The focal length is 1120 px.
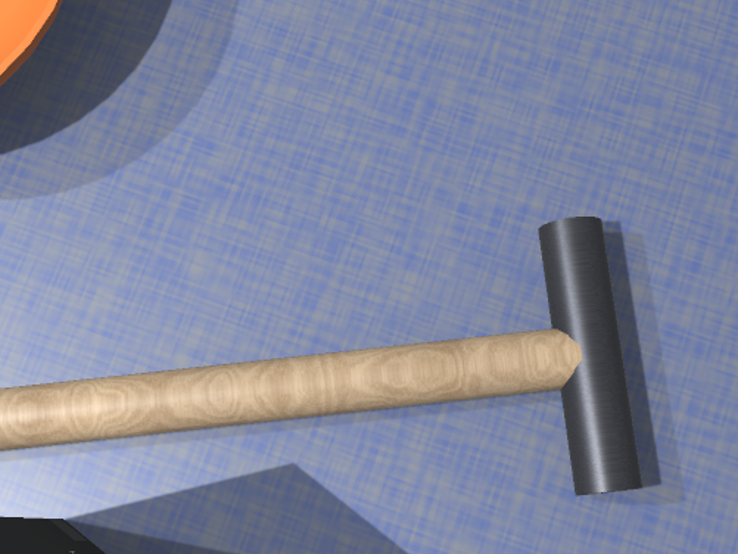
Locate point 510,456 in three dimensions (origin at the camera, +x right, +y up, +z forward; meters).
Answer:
(0.058, -0.074, 0.459)

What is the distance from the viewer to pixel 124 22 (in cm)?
50.7

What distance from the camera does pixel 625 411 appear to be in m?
0.44

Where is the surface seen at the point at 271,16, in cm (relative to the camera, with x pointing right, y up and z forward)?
(-4.4, 11.7, 50.6)

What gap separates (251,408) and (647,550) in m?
0.17

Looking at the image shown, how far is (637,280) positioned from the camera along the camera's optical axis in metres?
0.47

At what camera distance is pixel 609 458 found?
432 millimetres

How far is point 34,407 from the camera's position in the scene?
1.458 feet

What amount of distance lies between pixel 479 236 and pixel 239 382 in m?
0.12

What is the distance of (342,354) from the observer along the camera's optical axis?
451 millimetres

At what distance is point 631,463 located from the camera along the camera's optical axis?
0.43 m

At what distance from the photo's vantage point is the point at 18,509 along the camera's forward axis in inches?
18.15

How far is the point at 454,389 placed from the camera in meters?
0.45

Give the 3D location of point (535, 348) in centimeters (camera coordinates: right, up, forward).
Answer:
(6.6, -2.8, 44.4)
